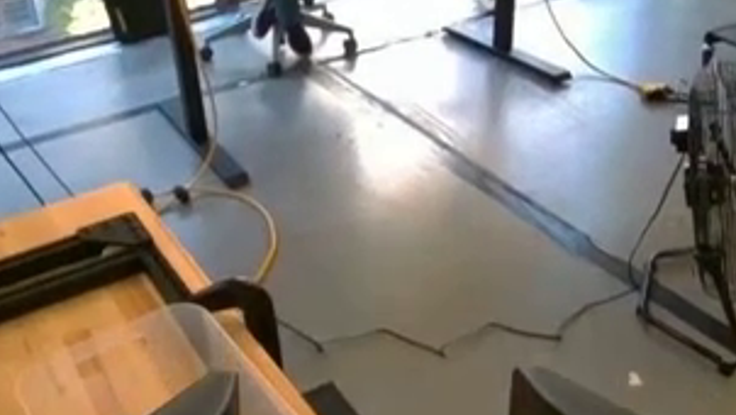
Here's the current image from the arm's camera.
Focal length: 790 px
So how far away from us is the spot at (x=647, y=220) in this picture?
2.38 m.

What's the 3D distance the spot at (x=169, y=164) to the spot at (x=530, y=74)?
1.53 m.

If you measured straight from the spot at (x=700, y=389) to the spot at (x=647, y=220) with a ruler, what would you get?
0.71 m.

does the spot at (x=49, y=296) sit closer to the lens than the spot at (x=169, y=164) does
Yes.

Who is nearer to the camera, the spot at (x=530, y=74) or the spot at (x=668, y=252)?
The spot at (x=668, y=252).

Give an estimate of the distance between the spot at (x=417, y=238) and the spot at (x=668, y=252).
0.68 m.

